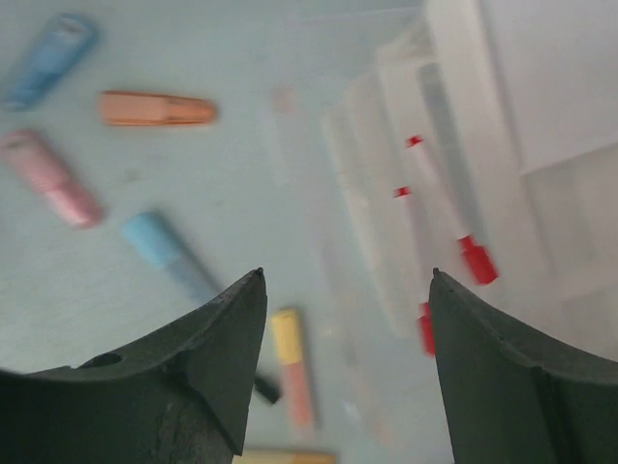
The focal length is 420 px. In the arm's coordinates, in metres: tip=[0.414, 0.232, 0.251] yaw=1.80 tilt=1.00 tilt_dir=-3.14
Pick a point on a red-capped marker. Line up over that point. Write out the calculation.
Red-capped marker: at (444, 208)
Going straight down, the gripper lands at: (262, 266)
Offset right in the picture ≈ 0.093 m
Offset up in the picture ≈ 0.039 m
Picture right, in the arm's axes = (cos(yaw), sin(yaw)) = (cos(1.80), sin(1.80)) = (-0.227, 0.974)
Picture up, in the arm's axes = (-sin(yaw), cos(yaw)) = (-0.974, -0.227)
Move = offset right · picture right + offset up · picture up = 0.093 · (-0.227, 0.974) + 0.039 · (-0.974, -0.227) = (-0.059, 0.082) m
Goal = tip + move = (0.414, 0.232) + (-0.059, 0.082) = (0.355, 0.314) m
Distance to move = √((-0.059)² + 0.082²) = 0.101 m
Lined up to begin with (within 0.02 m)? 0.101 ≥ 0.02, so no
